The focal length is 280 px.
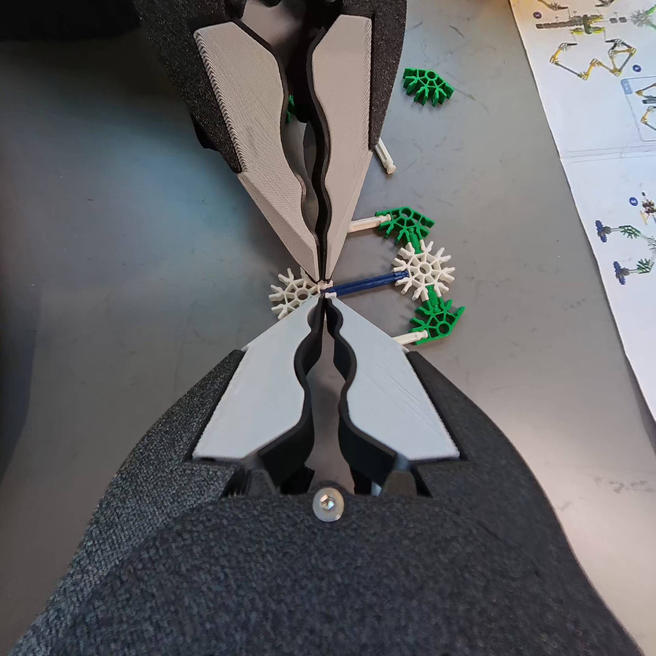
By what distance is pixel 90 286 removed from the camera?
15.5 centimetres

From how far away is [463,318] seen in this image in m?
0.170

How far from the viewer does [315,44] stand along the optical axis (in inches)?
3.88

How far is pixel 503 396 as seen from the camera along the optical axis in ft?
0.536

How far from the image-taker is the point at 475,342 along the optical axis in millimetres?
168

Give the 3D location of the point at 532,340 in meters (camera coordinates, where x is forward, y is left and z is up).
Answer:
(0.171, -0.128, -0.008)

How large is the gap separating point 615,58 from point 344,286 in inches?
11.56

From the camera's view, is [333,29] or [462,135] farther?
[462,135]

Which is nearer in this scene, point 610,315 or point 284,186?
point 284,186

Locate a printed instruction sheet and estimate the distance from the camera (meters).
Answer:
(603, 142), 0.203 meters

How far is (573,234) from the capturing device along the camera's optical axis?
18.8 cm

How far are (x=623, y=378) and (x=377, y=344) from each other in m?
0.182

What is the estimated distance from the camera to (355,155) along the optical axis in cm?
12.0

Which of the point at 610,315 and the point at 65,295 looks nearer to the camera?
the point at 65,295

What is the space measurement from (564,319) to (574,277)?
0.100ft

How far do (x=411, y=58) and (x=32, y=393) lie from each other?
0.322 metres

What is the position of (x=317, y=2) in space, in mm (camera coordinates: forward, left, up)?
(98, 4, 116)

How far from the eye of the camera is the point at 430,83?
0.196 m
